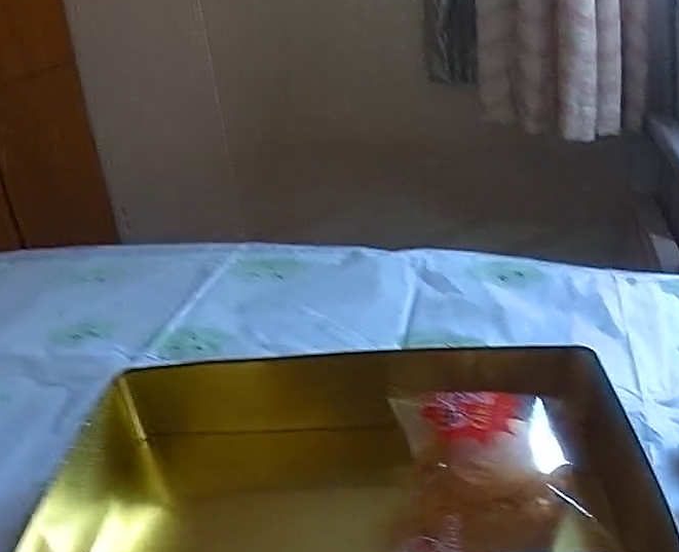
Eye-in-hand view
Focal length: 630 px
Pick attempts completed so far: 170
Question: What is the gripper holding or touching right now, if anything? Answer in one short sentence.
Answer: No gripper can be seen in the photo, and nothing is visibly being held.

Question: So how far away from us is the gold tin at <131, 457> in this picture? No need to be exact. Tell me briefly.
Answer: 35 cm, roughly.

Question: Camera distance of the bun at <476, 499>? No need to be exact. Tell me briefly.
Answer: 25 cm.

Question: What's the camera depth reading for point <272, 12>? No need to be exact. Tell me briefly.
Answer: Maybe 142 cm.

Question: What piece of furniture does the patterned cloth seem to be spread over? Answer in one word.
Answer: Table

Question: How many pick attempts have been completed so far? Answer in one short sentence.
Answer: So far, 170 pick attempts have been completed.

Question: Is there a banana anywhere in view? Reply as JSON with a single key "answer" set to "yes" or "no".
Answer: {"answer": "no"}

